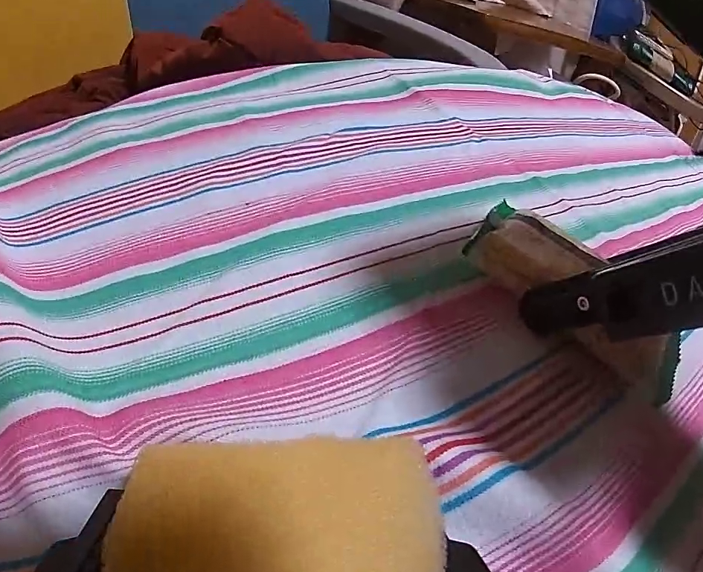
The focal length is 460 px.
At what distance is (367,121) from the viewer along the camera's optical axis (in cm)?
29.2

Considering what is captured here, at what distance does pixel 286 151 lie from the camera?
251 mm

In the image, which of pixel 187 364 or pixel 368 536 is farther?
pixel 187 364

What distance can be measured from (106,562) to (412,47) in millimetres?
729

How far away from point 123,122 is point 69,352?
19.7cm

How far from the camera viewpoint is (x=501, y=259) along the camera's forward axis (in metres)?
0.177

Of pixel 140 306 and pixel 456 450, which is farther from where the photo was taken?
pixel 140 306

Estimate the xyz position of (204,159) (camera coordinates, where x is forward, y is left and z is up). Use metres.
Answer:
(0.238, 0.077, 0.072)

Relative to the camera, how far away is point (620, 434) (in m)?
0.146

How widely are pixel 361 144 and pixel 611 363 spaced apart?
0.182 m

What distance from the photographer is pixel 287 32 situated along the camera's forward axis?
14.02 inches

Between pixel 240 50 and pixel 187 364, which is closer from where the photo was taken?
pixel 187 364

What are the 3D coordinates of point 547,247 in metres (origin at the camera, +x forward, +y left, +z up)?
(0.169, -0.077, 0.018)

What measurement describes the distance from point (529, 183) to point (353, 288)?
160 millimetres

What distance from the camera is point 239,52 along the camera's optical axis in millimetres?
351

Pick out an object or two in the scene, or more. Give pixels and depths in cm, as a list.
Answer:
- sponge [271,570]: 6.9 cm
- brown garment [196,56]: 37.2 cm
- table [196,242]: 18.7 cm

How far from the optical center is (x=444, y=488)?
0.405 feet

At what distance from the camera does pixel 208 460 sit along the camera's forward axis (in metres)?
0.089
